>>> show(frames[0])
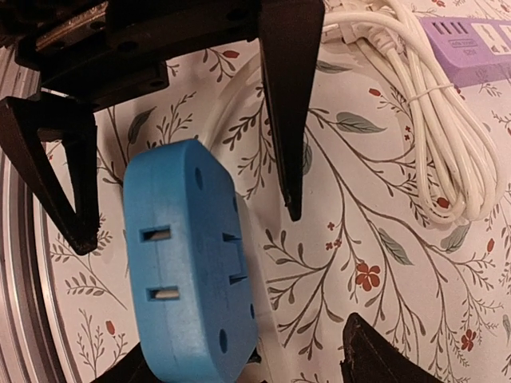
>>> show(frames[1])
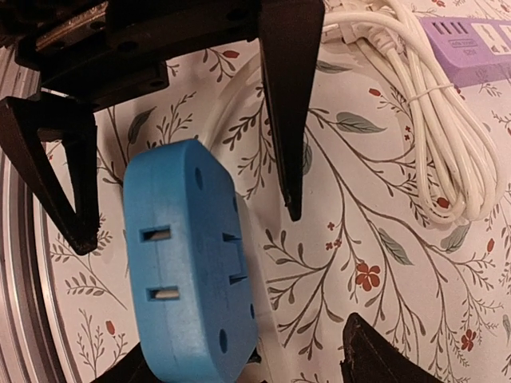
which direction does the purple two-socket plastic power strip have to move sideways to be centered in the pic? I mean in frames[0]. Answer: left
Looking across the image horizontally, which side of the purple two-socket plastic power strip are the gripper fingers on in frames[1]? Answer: left
